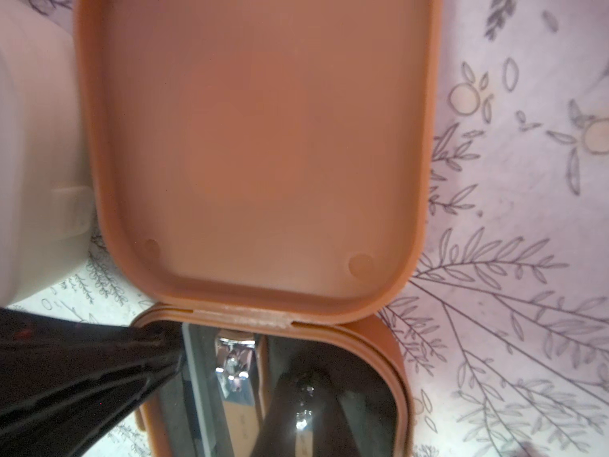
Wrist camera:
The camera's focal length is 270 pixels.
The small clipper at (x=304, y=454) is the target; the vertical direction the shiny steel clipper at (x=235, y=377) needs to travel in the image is down.
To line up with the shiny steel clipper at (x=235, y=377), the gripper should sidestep left.
